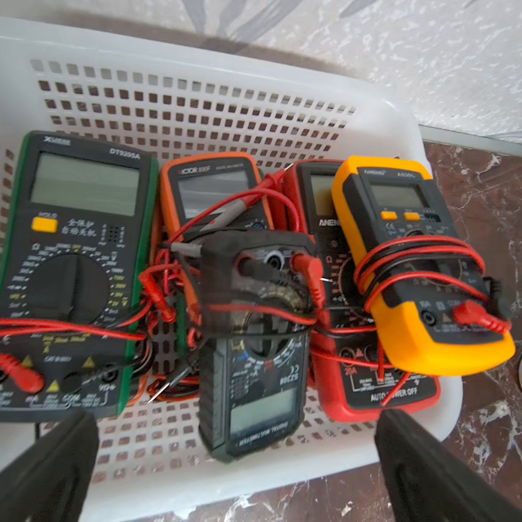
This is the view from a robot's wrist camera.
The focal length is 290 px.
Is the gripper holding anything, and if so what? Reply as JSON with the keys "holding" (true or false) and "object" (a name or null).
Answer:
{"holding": false, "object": null}
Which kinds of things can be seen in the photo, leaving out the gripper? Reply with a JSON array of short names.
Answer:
["multimeters", "red and black test leads", "white plastic basket", "brown marbled surface", "light patterned wall"]
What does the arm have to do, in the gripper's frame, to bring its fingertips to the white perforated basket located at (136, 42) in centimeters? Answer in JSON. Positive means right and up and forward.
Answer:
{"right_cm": -6.6, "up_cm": 12.1, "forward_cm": 17.4}
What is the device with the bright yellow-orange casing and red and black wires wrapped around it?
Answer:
It is a digital multimeter.
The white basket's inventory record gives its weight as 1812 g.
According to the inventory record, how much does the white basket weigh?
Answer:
The white basket weighs 1812 g.
